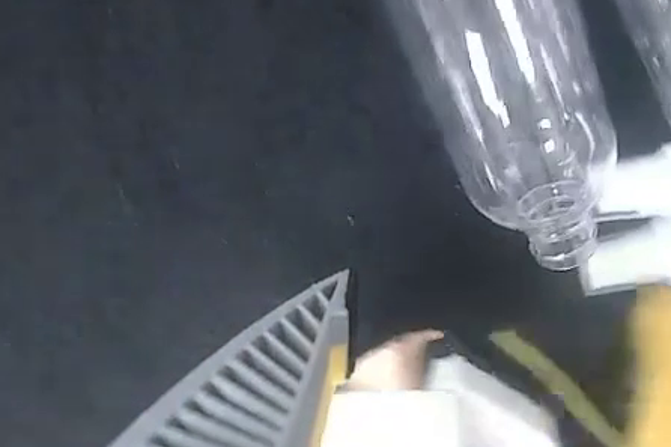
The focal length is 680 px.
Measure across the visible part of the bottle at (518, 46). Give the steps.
Actual size: about 4.6 cm
Opposite edges: (423, 89), (580, 19)
Size in the image = sqrt((580 - 423)^2 + (89 - 19)^2) = 172 px
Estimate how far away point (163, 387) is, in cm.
24.9
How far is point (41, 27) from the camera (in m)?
0.183
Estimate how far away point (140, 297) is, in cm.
22.7
